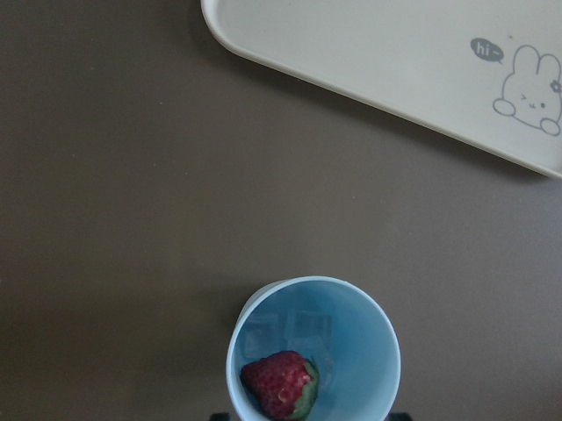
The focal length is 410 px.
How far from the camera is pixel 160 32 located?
260 mm

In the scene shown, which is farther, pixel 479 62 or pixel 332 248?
pixel 479 62

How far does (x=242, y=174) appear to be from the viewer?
0.262 metres

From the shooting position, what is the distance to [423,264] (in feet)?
0.925

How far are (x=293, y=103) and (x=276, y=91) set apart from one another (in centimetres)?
1.4

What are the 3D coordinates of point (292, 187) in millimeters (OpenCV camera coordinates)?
(7, -17, 268)

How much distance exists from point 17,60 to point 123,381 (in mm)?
199

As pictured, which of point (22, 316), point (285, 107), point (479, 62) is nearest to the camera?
point (22, 316)

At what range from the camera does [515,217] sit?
11.81 inches

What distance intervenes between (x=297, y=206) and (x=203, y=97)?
9.2cm

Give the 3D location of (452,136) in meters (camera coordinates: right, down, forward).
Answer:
(0.120, -0.054, 0.287)

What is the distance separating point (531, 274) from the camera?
298 mm

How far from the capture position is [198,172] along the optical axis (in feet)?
0.842

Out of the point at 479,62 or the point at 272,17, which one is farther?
the point at 479,62

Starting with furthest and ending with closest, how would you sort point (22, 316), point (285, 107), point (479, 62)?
1. point (479, 62)
2. point (285, 107)
3. point (22, 316)

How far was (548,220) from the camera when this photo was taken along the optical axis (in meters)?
0.305

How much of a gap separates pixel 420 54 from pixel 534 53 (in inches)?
3.90

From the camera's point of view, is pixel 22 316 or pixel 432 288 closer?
pixel 22 316

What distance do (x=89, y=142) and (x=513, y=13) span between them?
1.062 feet

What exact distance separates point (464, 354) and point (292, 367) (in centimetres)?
13.5

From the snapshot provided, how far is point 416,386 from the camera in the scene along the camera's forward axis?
10.73 inches

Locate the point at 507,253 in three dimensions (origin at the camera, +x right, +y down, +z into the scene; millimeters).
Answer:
(164, 30, 296)

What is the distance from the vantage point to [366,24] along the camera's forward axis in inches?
11.34
